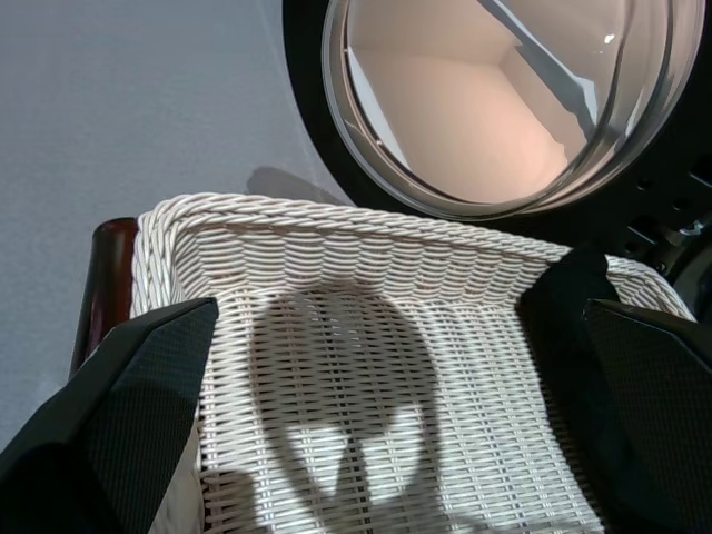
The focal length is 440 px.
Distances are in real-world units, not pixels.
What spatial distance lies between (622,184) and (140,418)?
0.38 meters

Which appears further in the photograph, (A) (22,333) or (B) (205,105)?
(B) (205,105)

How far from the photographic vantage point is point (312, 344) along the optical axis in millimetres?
251

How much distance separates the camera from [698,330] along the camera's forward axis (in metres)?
0.08

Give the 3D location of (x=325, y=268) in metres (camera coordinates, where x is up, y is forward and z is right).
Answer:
(0.001, 0.248, -0.016)

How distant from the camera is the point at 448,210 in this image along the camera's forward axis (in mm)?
386

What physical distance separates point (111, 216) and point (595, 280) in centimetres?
61.3

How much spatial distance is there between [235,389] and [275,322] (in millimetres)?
43

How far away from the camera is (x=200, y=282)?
0.22m

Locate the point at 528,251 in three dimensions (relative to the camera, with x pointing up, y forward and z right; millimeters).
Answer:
(13, 295, 119)

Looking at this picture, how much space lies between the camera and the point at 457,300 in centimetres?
30.5

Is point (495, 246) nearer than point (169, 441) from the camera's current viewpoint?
No

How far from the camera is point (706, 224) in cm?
33.4

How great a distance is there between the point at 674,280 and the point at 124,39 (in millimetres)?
980

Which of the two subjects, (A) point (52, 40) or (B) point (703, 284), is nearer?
(B) point (703, 284)

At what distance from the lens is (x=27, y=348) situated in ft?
1.64

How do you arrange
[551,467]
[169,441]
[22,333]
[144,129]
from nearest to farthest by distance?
[169,441], [551,467], [22,333], [144,129]

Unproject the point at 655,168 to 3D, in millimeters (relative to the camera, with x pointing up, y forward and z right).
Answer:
(78, 324, 228)

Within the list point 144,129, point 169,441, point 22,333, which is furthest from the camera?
point 144,129

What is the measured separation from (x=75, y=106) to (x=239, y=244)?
0.69m

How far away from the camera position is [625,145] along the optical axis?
1.043 feet

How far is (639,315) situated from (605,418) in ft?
0.76

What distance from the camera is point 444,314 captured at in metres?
0.30
